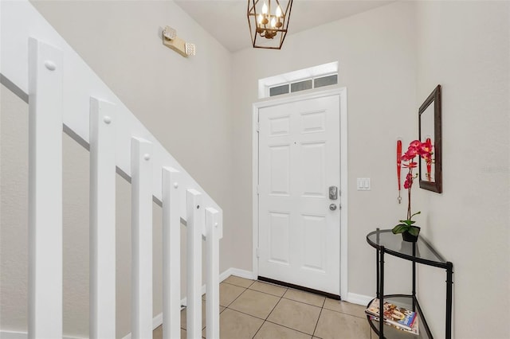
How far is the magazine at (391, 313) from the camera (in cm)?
158.9
